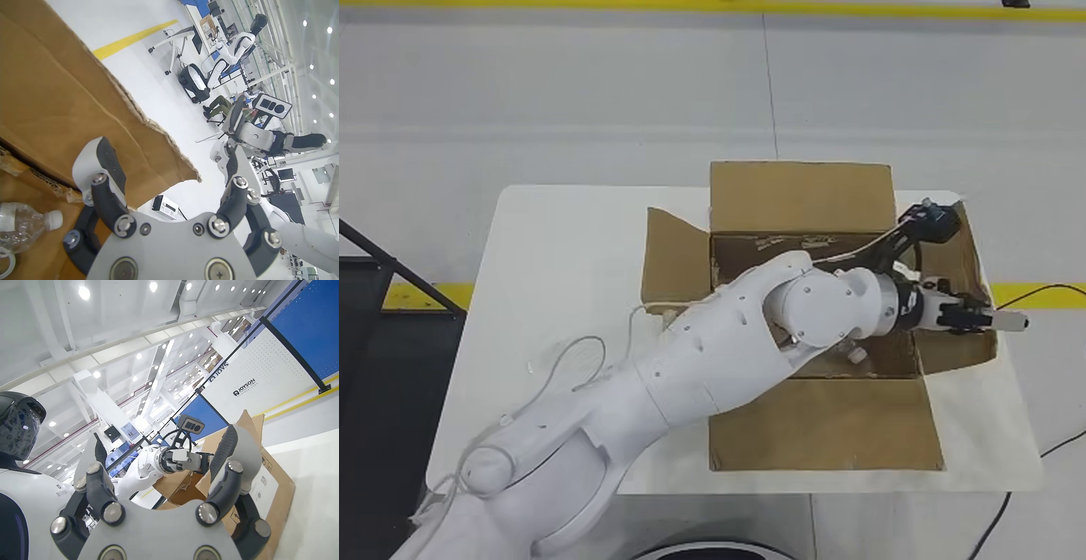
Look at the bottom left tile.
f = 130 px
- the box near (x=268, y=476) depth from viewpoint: 325 mm
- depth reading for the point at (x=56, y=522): 66 mm
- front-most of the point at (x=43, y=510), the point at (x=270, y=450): The point at (x=43, y=510)
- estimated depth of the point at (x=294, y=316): 1217 mm
